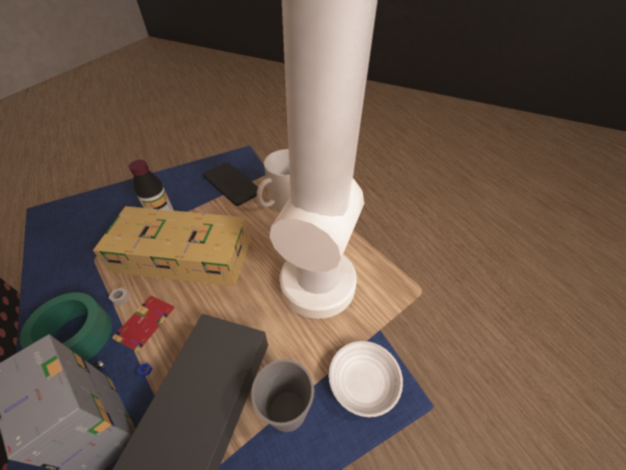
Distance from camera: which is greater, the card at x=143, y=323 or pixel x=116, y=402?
card at x=143, y=323

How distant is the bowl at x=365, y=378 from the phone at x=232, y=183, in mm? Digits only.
506

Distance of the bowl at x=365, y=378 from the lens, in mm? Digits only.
476

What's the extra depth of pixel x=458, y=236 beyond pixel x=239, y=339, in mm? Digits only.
1220

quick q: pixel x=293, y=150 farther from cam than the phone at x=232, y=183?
no

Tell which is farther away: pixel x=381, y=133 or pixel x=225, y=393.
pixel x=381, y=133

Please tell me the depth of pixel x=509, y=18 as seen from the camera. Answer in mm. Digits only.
2205

